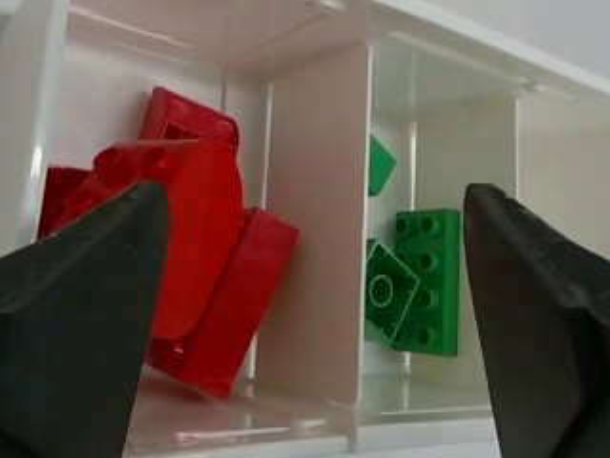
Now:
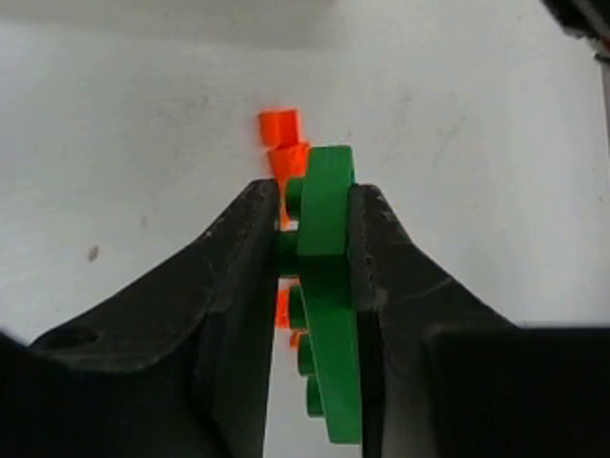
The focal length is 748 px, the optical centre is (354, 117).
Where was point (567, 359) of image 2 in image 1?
on the gripper
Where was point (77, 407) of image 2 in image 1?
on the gripper
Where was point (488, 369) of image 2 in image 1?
on the gripper
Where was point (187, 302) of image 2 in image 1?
on the gripper
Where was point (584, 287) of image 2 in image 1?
out of view
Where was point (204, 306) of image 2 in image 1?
on the gripper
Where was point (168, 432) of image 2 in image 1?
on the gripper
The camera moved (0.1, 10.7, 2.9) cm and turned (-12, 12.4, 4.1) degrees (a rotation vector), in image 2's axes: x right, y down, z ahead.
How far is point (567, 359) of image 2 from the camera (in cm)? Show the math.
Match in image 1: it moves with the camera, so can't triangulate
Depth by eye ~ 3.3 cm
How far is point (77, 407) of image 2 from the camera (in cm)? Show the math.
Match in image 1: it moves with the camera, so can't triangulate
Depth by eye ~ 4.3 cm
